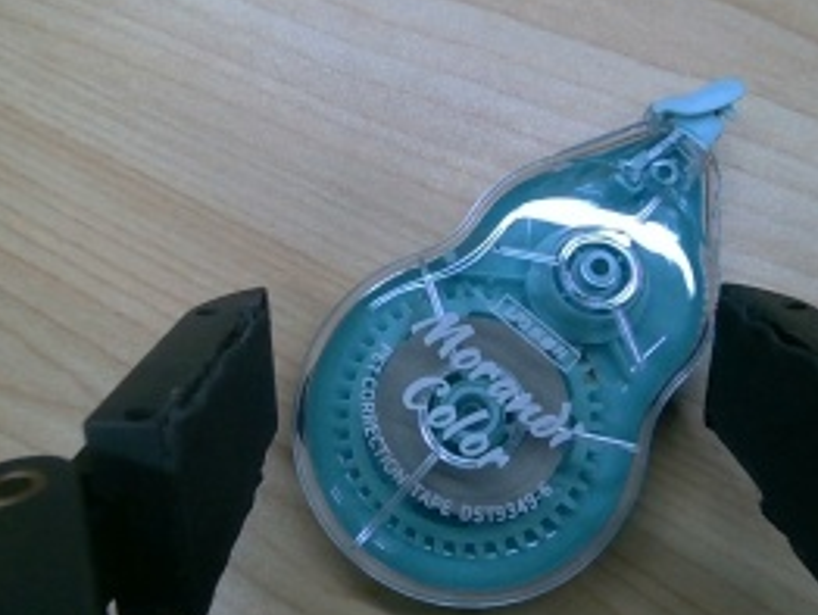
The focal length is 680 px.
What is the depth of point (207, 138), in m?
0.121
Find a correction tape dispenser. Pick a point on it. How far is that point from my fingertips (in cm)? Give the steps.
Where the fingertips would meet: pixel (489, 320), depth: about 11.2 cm
Correction tape dispenser: pixel (504, 357), depth: about 9.7 cm
Ahead = object depth - fingertip depth = 9.7 - 11.2 = -1.5 cm
Right of the fingertips: about 0.1 cm
Down from the fingertips: about 0.4 cm
Distance = sqrt(ahead^2 + right^2 + down^2) = sqrt((-1.5)^2 + 0.1^2 + 0.4^2) = 1.6 cm
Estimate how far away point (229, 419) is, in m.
0.074
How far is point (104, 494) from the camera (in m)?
0.062
